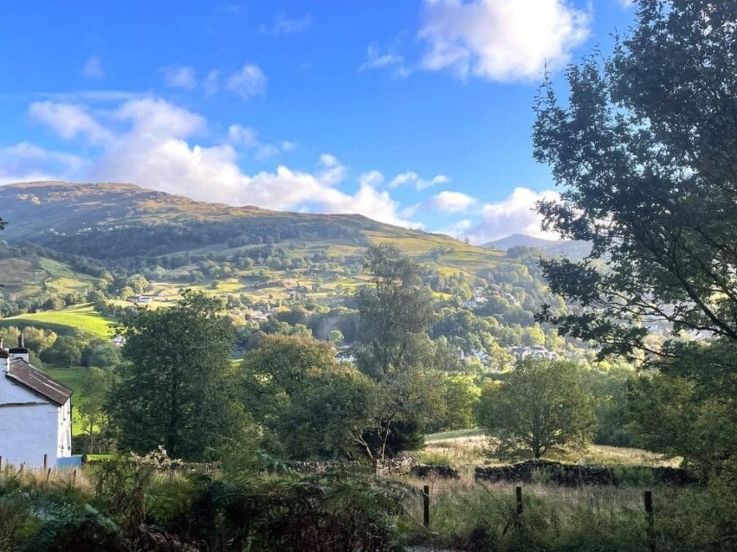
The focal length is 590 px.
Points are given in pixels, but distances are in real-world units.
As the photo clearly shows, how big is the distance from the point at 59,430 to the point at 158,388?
1171 cm

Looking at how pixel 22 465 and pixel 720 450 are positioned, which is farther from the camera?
pixel 720 450

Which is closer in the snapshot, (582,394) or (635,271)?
(635,271)

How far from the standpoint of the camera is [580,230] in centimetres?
1000

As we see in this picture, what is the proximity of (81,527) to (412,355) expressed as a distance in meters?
39.1

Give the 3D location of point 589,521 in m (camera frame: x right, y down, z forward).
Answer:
(3.95, 4.39, 10.27)

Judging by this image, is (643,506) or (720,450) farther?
(643,506)

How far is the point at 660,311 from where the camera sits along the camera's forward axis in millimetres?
9601

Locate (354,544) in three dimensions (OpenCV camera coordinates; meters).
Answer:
(-0.08, 1.58, 3.43)

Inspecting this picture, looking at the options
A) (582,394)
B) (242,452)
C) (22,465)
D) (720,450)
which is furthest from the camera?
(582,394)

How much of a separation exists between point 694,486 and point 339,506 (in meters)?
14.0

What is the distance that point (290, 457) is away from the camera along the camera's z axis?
24562 mm

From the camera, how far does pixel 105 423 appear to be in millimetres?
36980

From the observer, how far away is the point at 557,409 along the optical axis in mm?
27010

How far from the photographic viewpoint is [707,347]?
8.68 m

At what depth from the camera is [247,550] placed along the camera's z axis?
324 centimetres

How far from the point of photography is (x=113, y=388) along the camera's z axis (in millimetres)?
23386

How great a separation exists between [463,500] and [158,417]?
13.5 metres

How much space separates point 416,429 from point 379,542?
26665 millimetres

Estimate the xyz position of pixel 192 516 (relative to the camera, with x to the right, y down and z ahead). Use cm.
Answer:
(-99, 135, 333)

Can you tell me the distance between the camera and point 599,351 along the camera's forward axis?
32.1ft

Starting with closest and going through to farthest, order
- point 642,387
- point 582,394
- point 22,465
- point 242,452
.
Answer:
1. point 242,452
2. point 22,465
3. point 642,387
4. point 582,394

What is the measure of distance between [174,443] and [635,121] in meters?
19.1
